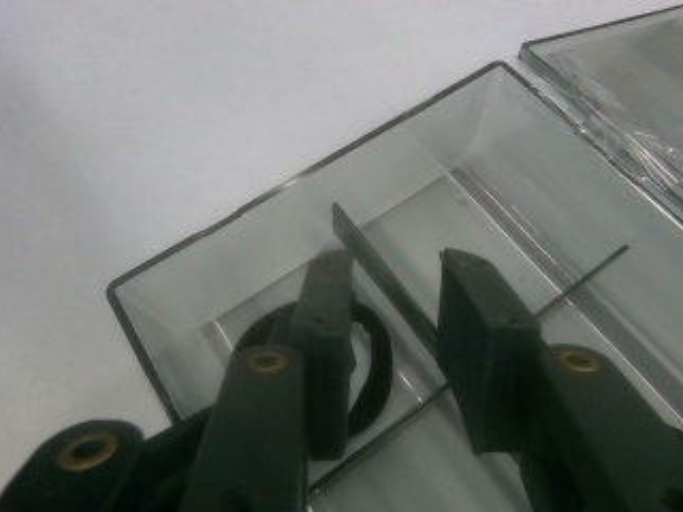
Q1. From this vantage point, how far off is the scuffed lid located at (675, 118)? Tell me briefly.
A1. I'd say 17.3 cm.

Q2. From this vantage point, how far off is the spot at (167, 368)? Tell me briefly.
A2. I'd say 14.5 cm.

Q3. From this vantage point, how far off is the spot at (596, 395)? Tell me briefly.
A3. I'd say 6.0 cm.

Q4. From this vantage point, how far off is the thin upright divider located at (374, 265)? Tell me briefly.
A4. I'd say 15.0 cm.

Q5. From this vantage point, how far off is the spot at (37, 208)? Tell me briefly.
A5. I'd say 17.3 cm.

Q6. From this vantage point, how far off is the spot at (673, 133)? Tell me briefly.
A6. I'd say 17.0 cm.

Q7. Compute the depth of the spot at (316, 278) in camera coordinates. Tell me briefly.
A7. Its depth is about 9.0 cm.

